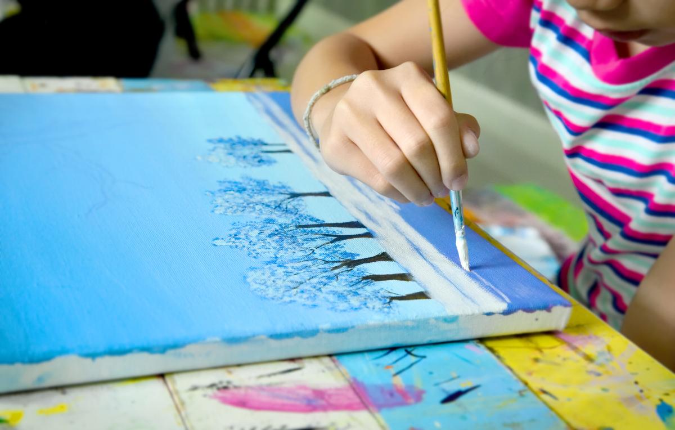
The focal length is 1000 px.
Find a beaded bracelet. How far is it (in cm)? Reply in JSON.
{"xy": [314, 101], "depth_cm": 69.5}
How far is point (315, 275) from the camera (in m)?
0.561
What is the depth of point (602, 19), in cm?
61.8
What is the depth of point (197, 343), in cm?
49.9
